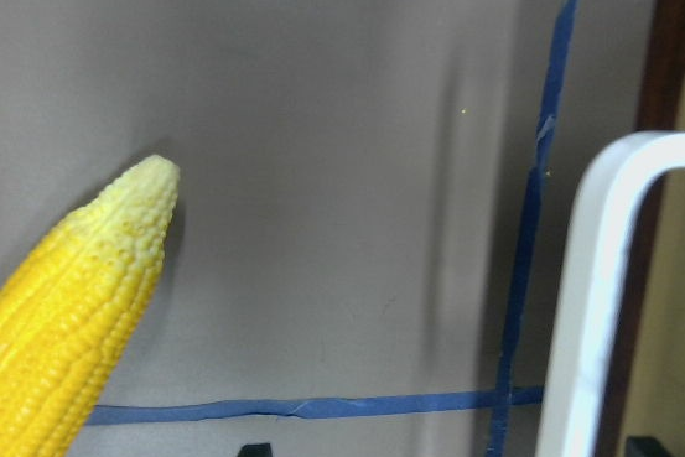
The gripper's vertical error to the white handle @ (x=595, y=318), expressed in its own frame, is 44 mm up.
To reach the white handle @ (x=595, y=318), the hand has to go right.
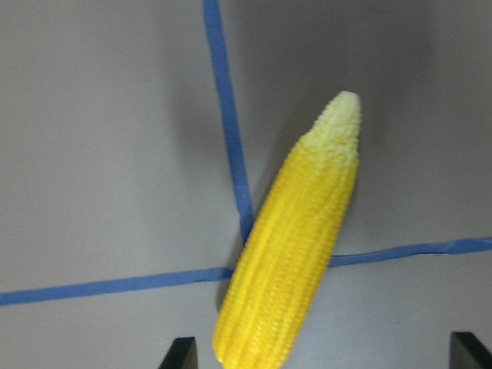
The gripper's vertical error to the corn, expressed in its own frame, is 18 mm up.
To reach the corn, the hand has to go left.
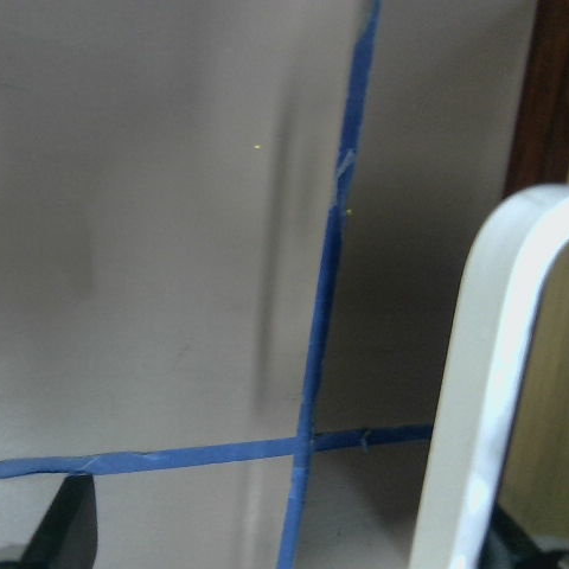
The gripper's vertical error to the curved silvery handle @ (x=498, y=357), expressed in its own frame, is 41 mm up.
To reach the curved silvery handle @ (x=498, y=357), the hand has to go right.
